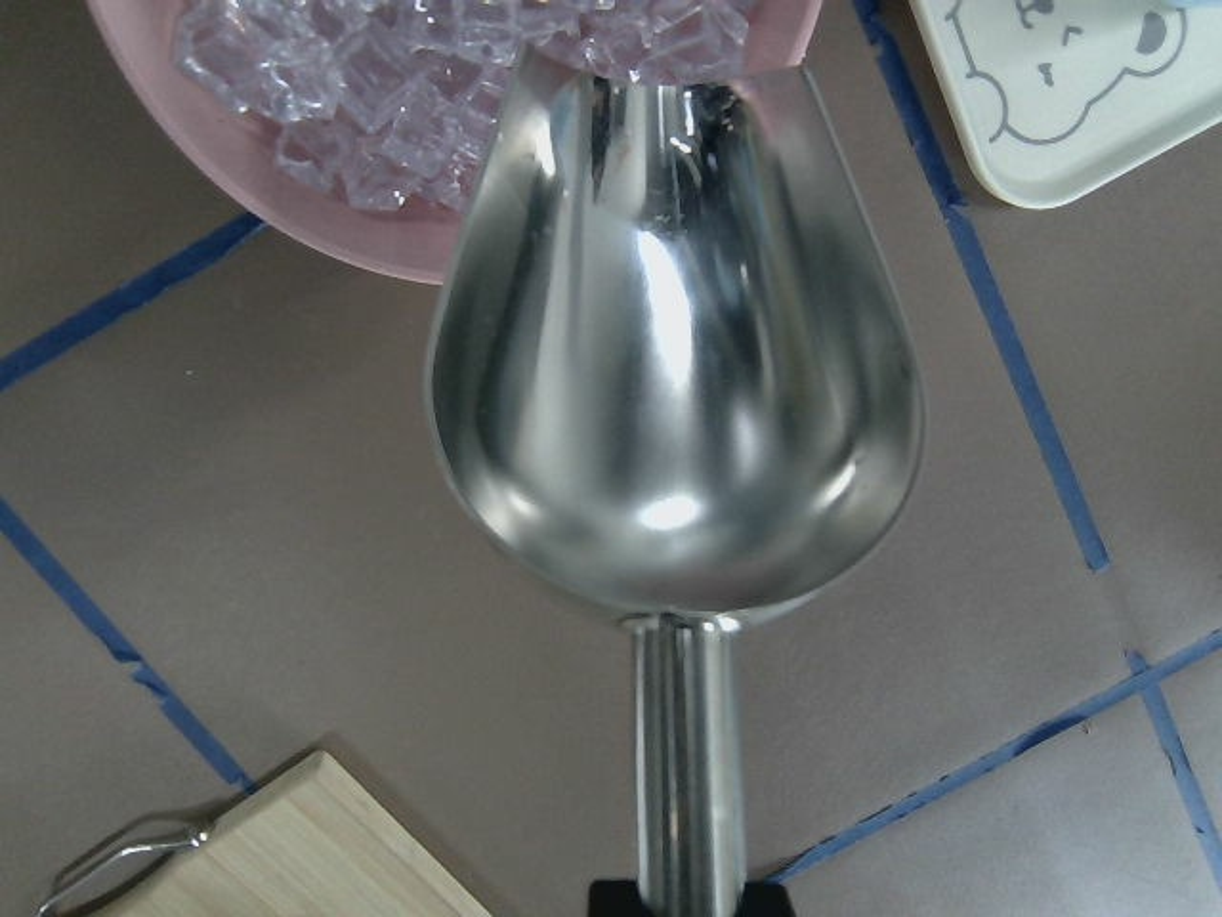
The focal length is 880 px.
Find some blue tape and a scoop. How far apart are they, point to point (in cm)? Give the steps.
Blue tape: pixel (20, 533), depth ≈ 36.1 cm
Scoop: pixel (676, 392), depth ≈ 12.6 cm
Offset in the image plane ≈ 25.6 cm
Depth offset = 36.1 − 12.6 = 23.5 cm
Distance = √(offset in the image plane² + depth offset²) = √(25.6² + 23.5²) = 34.8 cm
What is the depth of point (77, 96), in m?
0.316
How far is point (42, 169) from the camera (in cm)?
32.2
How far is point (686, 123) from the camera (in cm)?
12.5
